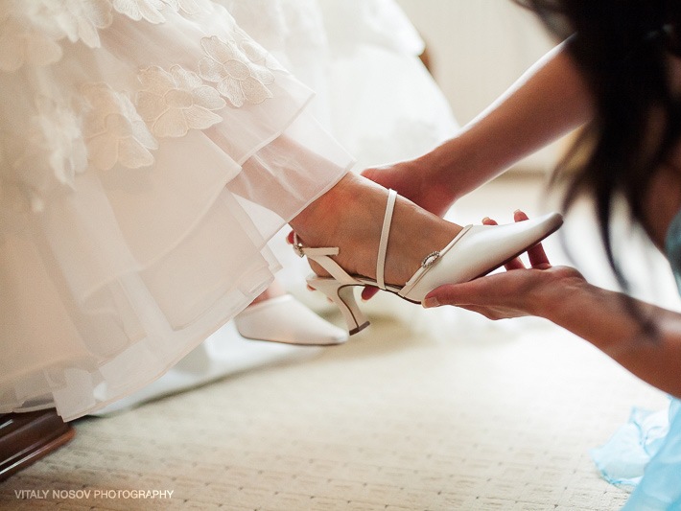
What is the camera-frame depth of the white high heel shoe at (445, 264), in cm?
69.2
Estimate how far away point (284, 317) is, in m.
0.966
